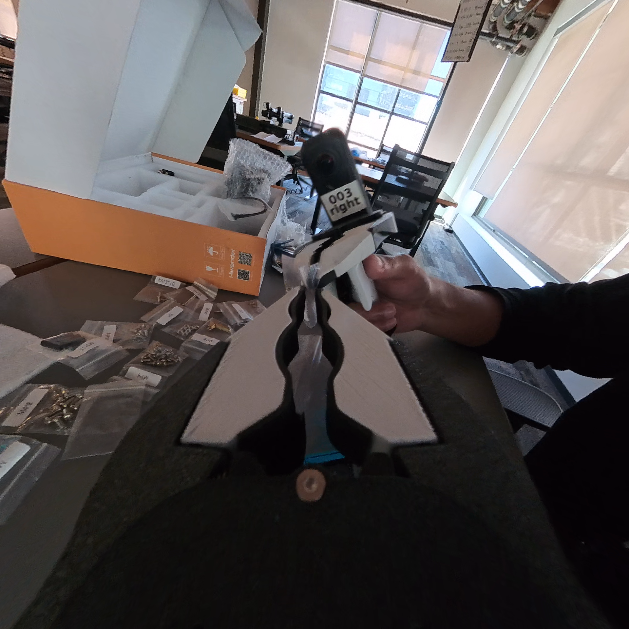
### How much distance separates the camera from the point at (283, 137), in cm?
The depth is 241.8 cm.

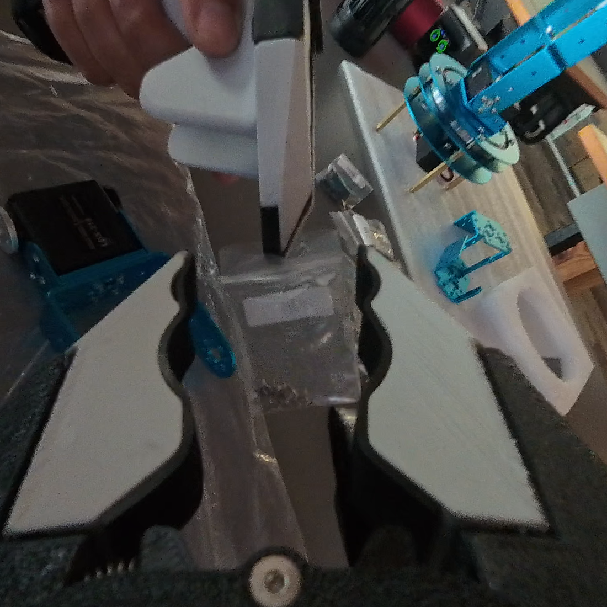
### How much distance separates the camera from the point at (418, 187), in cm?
The depth is 41.4 cm.

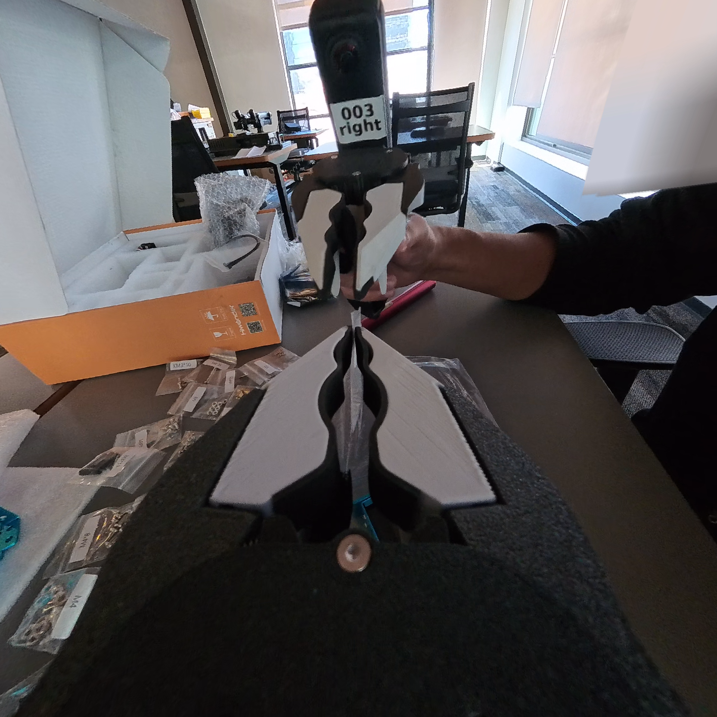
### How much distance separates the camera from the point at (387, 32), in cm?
The depth is 436.7 cm.

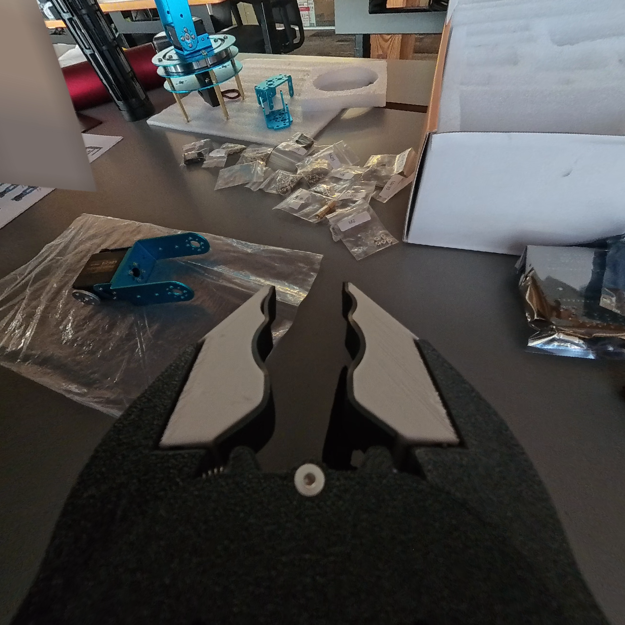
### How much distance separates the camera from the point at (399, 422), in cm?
The depth is 6.6 cm.

